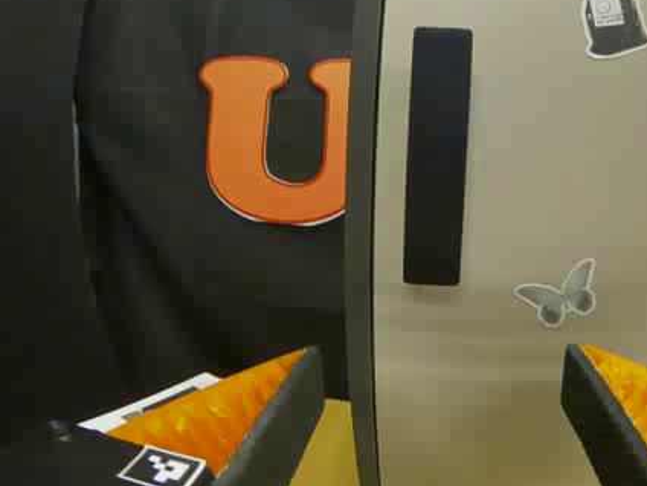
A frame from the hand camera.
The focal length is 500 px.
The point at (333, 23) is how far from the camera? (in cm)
69.5 centimeters
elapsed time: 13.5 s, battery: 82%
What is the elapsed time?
13.5 s
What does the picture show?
A gripper with black and orange fingers faces a beige door with a black handle and a butterfly sticker, beside a dark cloth with a large orange letter U.
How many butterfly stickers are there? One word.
One
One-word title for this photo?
Gripper
